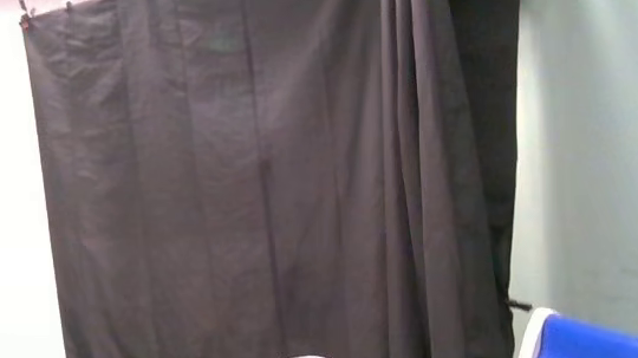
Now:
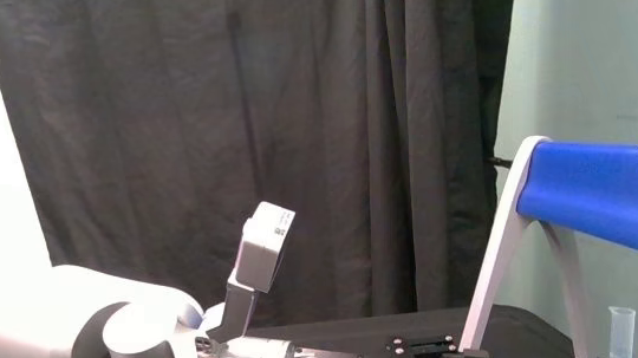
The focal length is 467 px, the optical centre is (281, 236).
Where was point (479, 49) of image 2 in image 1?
[488, 202]
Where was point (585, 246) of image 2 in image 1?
out of view
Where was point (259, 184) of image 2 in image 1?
[280, 316]
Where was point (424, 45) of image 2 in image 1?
[438, 203]
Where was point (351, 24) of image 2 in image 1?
[370, 176]
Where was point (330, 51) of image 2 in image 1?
[351, 197]
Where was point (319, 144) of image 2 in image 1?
[339, 280]
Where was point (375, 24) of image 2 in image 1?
[392, 178]
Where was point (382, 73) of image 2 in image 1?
[399, 221]
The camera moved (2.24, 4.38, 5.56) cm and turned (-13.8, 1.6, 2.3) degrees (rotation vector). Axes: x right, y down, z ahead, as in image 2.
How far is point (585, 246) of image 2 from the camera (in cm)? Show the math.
In image 1: out of view, so can't triangulate
Depth by eye: about 96.8 cm
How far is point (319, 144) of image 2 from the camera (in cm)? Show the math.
In image 1: (339, 280)
Lens distortion: small
Without the rotation = (339, 280) rotated by (13.8, -1.6, -2.3) degrees = (326, 165)
Disparity in y = 165 - 144 = 21 px
Pixels from centre = 165 - 236 = -71 px
Depth = (focal length * move down - pixels from centre * move ahead) / disparity = (467 * 4.38 - (-71) * 5.56) / 21 = (2045.46 - (-394.76)) / 21 = 2440.22 / 21 = 116.2 cm
